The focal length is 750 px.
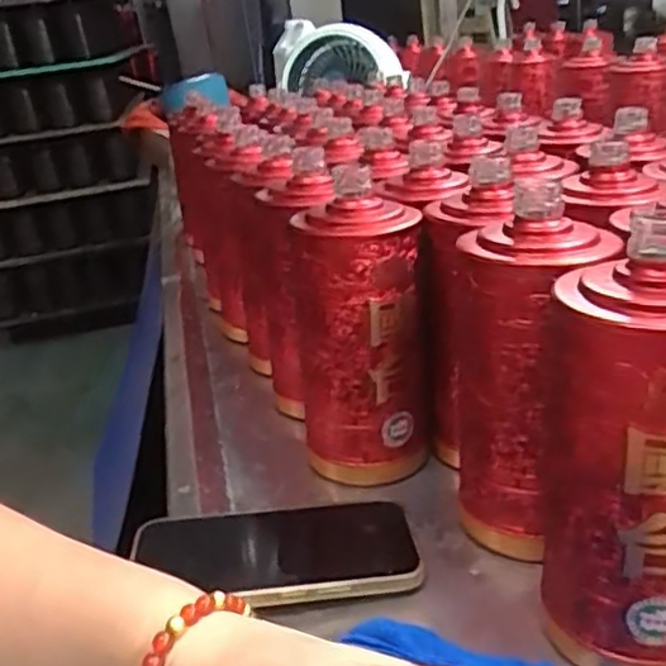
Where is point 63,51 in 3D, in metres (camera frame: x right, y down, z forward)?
(-0.853, -0.894, 2.377)

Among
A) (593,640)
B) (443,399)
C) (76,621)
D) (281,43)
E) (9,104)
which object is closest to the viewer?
(76,621)

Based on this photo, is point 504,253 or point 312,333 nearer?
point 504,253

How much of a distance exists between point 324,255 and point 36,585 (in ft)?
0.82

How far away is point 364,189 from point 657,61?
777 millimetres

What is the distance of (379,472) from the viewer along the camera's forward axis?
50.4cm

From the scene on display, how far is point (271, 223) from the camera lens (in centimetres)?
54.3

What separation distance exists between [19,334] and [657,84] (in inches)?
88.83

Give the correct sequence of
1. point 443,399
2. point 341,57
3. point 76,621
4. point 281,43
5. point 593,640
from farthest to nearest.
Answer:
point 281,43, point 341,57, point 443,399, point 593,640, point 76,621

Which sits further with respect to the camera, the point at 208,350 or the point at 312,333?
the point at 208,350

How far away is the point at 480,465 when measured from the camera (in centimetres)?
42.4

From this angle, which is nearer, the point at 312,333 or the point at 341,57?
the point at 312,333

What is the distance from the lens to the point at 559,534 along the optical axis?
0.34 m

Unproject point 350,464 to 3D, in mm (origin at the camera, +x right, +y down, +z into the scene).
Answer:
(11, 87, 501)

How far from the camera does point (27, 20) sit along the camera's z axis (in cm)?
228.1

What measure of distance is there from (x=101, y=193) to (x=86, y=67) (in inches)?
16.05

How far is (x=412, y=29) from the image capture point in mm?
1853

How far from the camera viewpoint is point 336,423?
0.49 meters

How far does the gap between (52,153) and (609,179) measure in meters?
2.35

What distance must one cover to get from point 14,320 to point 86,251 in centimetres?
33.3

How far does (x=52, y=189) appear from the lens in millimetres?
2549

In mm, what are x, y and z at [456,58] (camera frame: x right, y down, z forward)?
(263, -584, 1588)

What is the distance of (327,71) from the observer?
4.797ft
